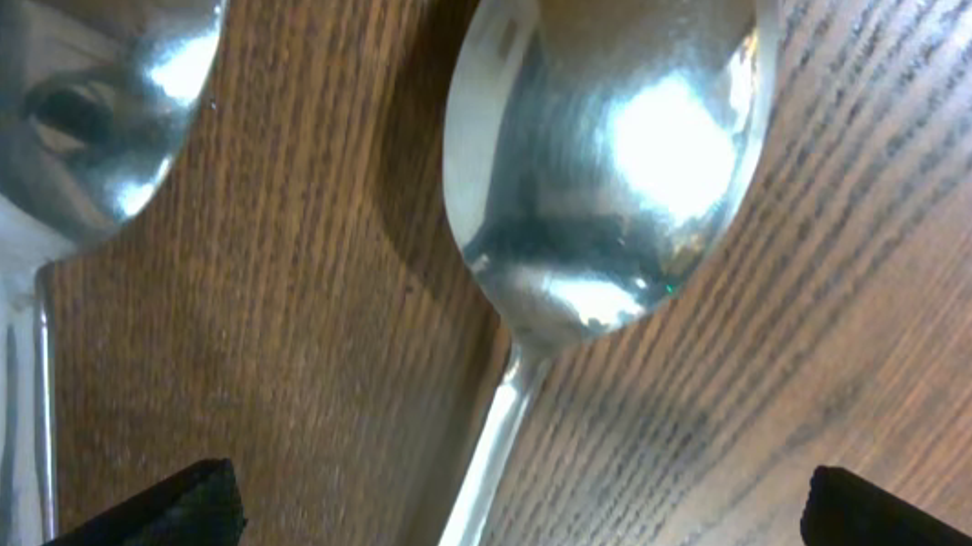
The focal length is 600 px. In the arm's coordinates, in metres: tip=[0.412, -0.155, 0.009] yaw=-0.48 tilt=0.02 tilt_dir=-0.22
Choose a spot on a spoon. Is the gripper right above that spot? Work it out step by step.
Spoon: pixel (81, 28)
Where the gripper would land: (514, 427)
Error right in the picture ≈ -0.053 m
Error up in the picture ≈ 0.068 m
Picture right, in the arm's axes = (cos(yaw), sin(yaw)) = (cos(-0.48), sin(-0.48)) = (0.887, -0.462)
Picture up, in the arm's axes = (-sin(yaw), cos(yaw)) = (0.462, 0.887)
Move = error right * picture right + error up * picture up = -0.053 * (0.887, -0.462) + 0.068 * (0.462, 0.887) = (-0.016, 0.085) m
New position = tip + move = (0.412, -0.155) + (-0.016, 0.085) = (0.396, -0.070) m
Length of the move = sqrt((-0.016)^2 + 0.085^2) = 0.086 m
Lined up (within 0.02 m)? 0.086 >= 0.02, so no
